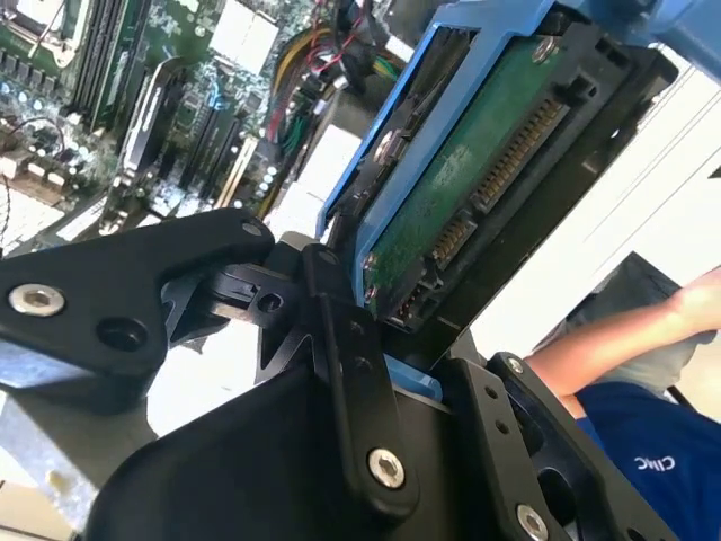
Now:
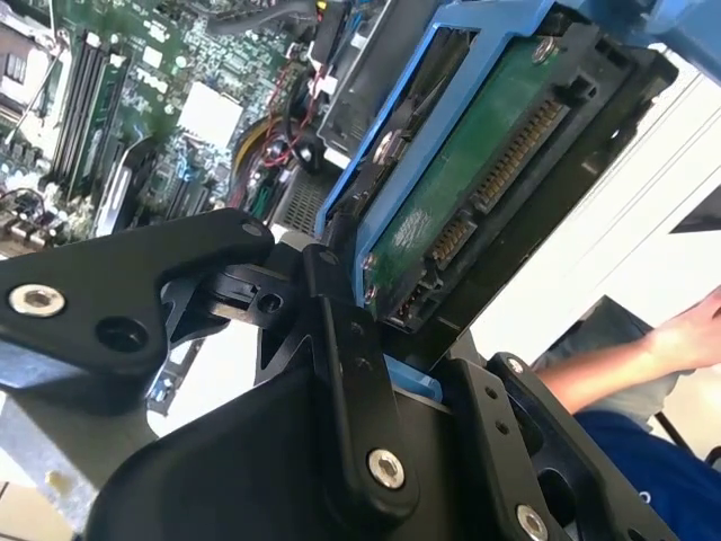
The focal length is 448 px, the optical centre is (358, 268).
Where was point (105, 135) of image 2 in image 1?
[130, 60]
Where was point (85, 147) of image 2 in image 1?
[109, 71]
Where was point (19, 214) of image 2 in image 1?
[37, 150]
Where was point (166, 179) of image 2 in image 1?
[194, 111]
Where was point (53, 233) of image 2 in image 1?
[73, 172]
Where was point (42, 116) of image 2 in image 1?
[63, 38]
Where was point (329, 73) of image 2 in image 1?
out of view
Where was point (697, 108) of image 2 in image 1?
out of view
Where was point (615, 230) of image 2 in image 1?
[657, 170]
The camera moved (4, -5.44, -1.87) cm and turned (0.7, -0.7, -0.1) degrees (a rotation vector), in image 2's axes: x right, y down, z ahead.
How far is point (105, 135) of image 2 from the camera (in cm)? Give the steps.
Same point in image 1: (130, 60)
Lens distortion: small
Corrected for the turn = (130, 60) rotated by (-0.7, 0.7, 0.1) degrees = (138, 67)
Parallax in y = 67 − 135 = -68 px
Pixels from centre = 67 − 268 = -201 px
Depth = (focal length × move down − pixels from centre × move ahead) ÷ parallax = (448 × (-5.44) − (-201) × (-1.87)) ÷ (-68) = (-2437.12 − 375.87) ÷ (-68) = -2812.99 ÷ (-68) = 41.4 cm
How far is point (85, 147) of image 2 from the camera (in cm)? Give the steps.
Same point in image 1: (109, 71)
Lens distortion: small
Corrected for the turn = (109, 71) rotated by (-0.7, 0.7, 0.1) degrees = (118, 78)
Parallax in y = 78 − 147 = -69 px
Pixels from centre = 78 − 268 = -190 px
Depth = (focal length × move down − pixels from centre × move ahead) ÷ parallax = (448 × (-5.44) − (-190) × (-1.87)) ÷ (-69) = (-2437.12 − 355.3) ÷ (-69) = -2792.42 ÷ (-69) = 40.5 cm
